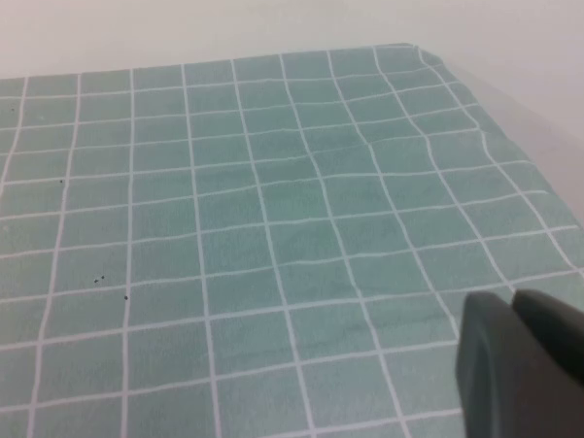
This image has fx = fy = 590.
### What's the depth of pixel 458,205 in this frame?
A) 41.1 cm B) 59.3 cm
A

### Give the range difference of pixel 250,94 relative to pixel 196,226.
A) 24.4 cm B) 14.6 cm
B

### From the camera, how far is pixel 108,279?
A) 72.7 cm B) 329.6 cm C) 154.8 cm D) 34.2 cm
D

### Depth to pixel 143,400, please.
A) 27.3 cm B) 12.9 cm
A

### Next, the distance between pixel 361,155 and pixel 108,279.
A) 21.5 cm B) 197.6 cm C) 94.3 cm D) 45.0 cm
A

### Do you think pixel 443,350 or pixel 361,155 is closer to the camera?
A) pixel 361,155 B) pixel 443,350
B

